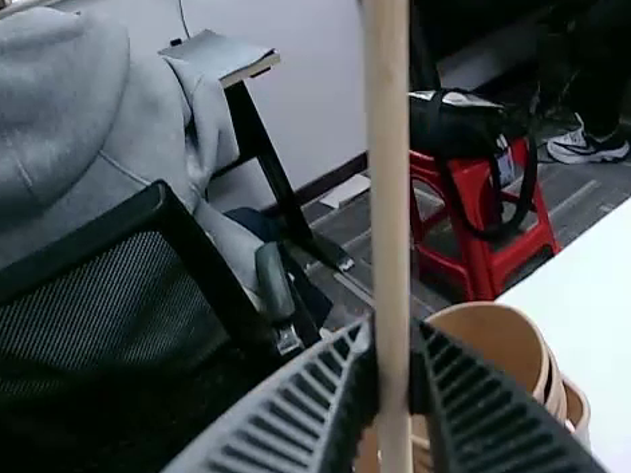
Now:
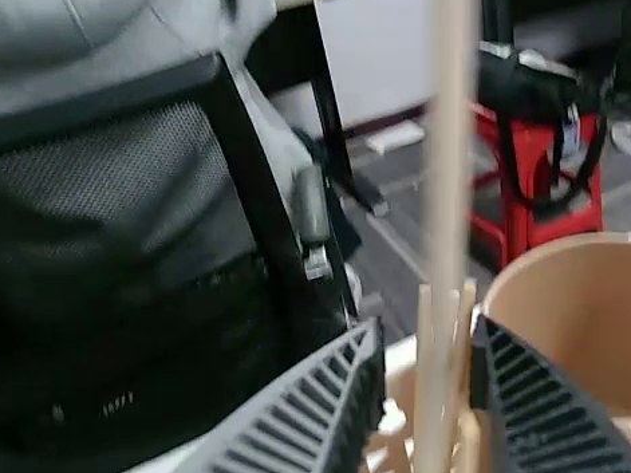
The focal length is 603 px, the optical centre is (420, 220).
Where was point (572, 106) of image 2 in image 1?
[500, 136]
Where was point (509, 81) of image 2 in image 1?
[437, 123]
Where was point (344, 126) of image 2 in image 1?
[296, 191]
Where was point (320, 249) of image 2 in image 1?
[289, 328]
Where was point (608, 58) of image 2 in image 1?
[531, 76]
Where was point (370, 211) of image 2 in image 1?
[335, 268]
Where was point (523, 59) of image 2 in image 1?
[447, 98]
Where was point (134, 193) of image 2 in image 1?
[109, 318]
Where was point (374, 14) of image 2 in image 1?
[303, 80]
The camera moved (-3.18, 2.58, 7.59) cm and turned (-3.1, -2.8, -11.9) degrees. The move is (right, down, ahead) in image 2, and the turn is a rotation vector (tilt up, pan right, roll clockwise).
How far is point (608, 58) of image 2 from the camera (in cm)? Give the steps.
In image 1: (531, 76)
Lens distortion: small
Corrected for the turn = (531, 76) rotated by (3.1, 2.8, 11.9) degrees = (595, 69)
Shift in x = 595 - 608 = -13 px
Pixels from centre = 595 - 420 = 175 px
Depth = (focal length * move right - pixels from centre * move ahead) / shift = (603 * (-3.18) - 175 * 7.59) / (-13) = (-1917.54 - 1328.25) / (-13) = -3245.79 / (-13) = 249.7 cm
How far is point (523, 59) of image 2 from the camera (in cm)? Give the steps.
In image 1: (447, 98)
Lens distortion: small
Corrected for the turn = (447, 98) rotated by (3.1, 2.8, 11.9) degrees = (505, 75)
Shift in x = 505 - 523 = -18 px
Pixels from centre = 505 - 420 = 85 px
Depth = (focal length * move right - pixels from centre * move ahead) / shift = (603 * (-3.18) - 85 * 7.59) / (-18) = (-1917.54 - 645.15) / (-18) = -2562.69 / (-18) = 142.4 cm
